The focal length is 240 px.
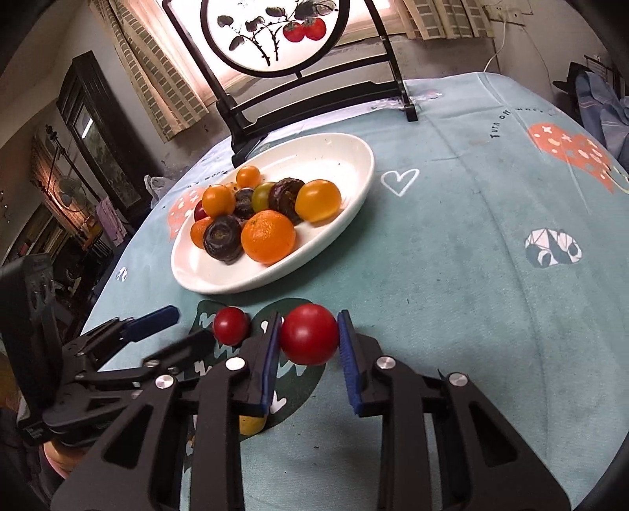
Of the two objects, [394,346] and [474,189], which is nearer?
[394,346]

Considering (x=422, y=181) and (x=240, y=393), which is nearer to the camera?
(x=240, y=393)

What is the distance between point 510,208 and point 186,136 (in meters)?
1.531

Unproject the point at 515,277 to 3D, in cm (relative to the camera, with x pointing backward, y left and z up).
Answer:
(-11.4, -13.1, -1.3)

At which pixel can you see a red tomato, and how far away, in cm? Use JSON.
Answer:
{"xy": [309, 333], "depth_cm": 10.6}

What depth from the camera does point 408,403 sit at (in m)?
0.057

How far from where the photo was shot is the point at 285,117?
0.425 meters

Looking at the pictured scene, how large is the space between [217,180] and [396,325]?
0.421 metres

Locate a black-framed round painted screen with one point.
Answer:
[315,94]

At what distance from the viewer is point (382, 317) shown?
14.7 cm

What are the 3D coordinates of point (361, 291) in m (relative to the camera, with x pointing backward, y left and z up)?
(-0.167, -0.035, -0.025)

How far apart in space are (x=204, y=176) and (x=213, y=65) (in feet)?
3.105

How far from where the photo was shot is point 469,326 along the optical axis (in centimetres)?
11.6

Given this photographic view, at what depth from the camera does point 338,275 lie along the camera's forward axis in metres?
0.183

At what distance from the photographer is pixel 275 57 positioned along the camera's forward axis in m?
0.332

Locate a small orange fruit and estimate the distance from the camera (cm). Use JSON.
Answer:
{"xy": [252, 423], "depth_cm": 11.7}

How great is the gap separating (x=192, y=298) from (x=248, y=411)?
0.202m

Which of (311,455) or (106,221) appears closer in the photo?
(311,455)

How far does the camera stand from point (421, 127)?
282 mm

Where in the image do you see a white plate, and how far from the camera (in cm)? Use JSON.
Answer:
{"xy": [354, 173], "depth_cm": 24.6}

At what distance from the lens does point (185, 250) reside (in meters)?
0.271
